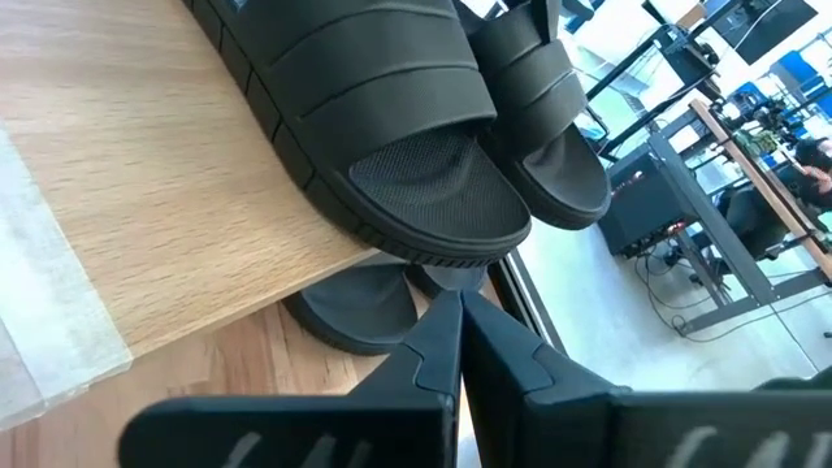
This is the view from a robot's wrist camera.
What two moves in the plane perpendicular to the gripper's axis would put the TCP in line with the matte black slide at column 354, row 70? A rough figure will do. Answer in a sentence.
To line the gripper up with the matte black slide at column 354, row 70, it should move 1 inch left and 2 inches up.
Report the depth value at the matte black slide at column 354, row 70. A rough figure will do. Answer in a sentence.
The camera depth at the matte black slide at column 354, row 70 is 6 inches.
